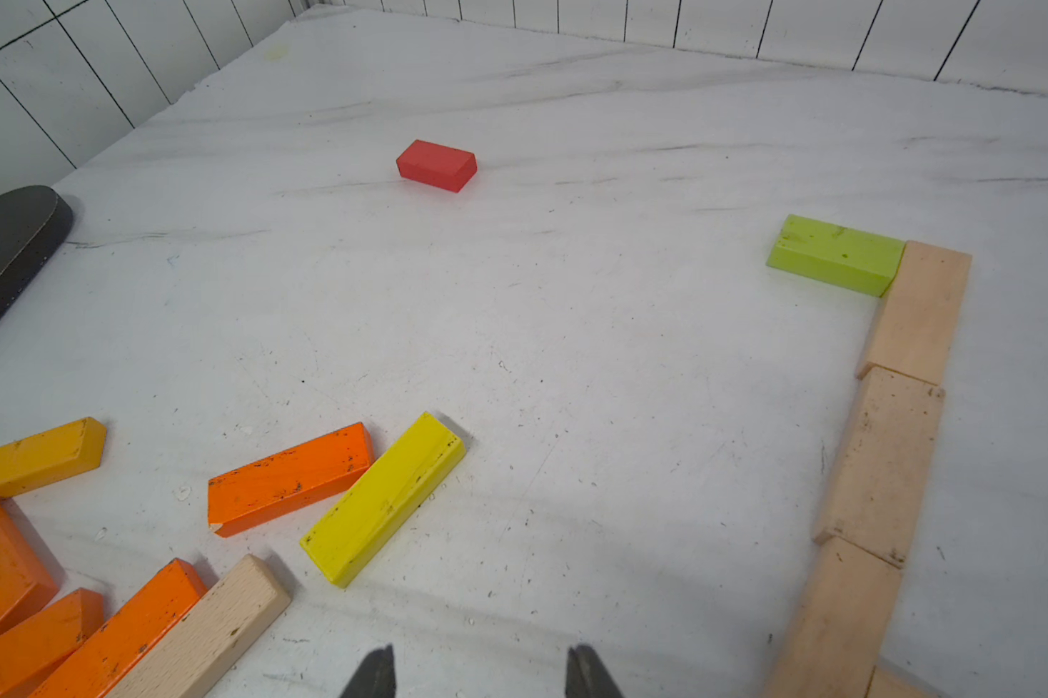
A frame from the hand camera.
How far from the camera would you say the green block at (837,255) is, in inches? 10.6 inches
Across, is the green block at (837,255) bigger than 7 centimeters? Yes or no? No
